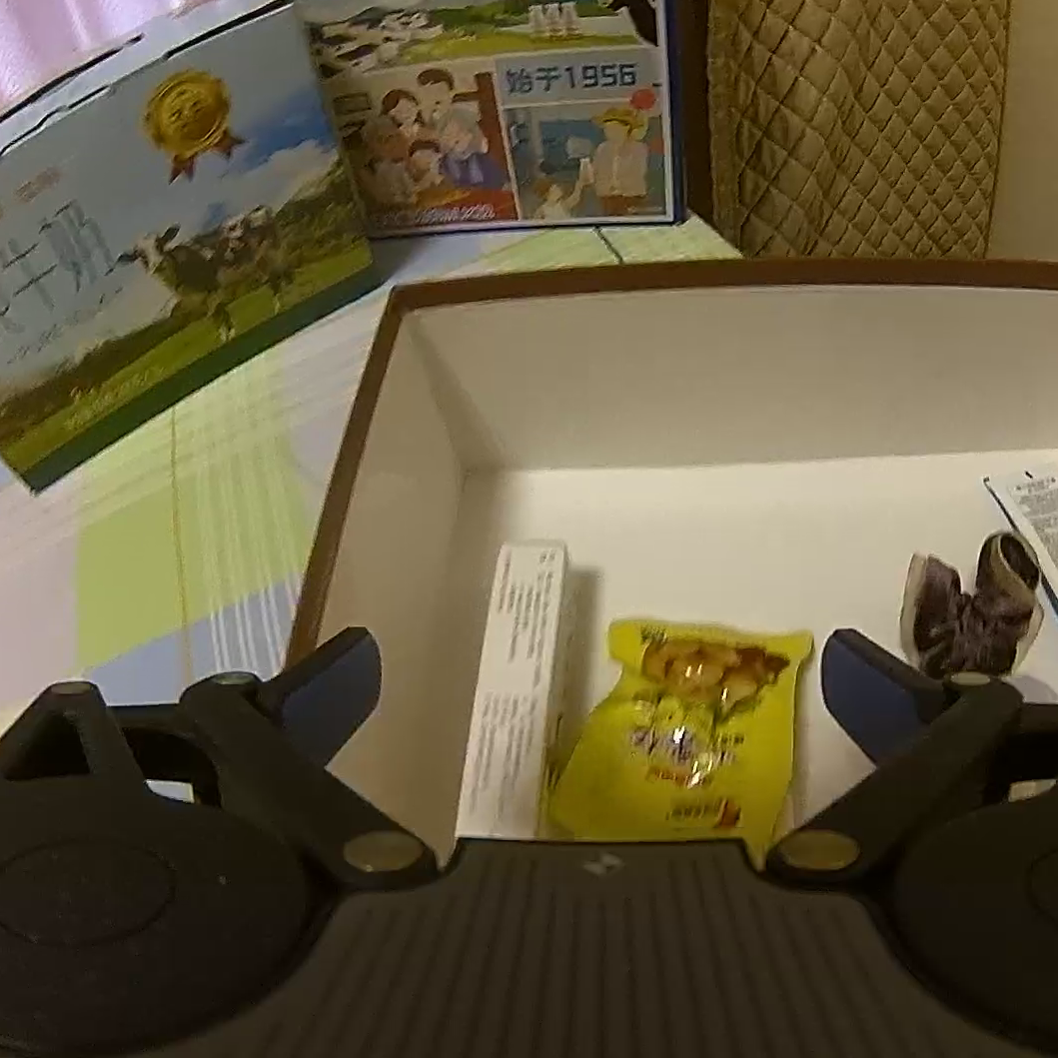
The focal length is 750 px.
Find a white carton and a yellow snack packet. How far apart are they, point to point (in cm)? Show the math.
White carton: at (520, 661), depth ≈ 25.3 cm
Yellow snack packet: at (685, 752), depth ≈ 23.9 cm
Difference in the image plane ≈ 6.4 cm
Depth difference = 25.3 - 23.9 = 1.4 cm
Straight-line distance = √(difference in the image plane² + depth difference²) = √(6.4² + 1.4²) = 6.6 cm
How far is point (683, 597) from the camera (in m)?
0.305
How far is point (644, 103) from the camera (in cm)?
39.8
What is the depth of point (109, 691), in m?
0.291
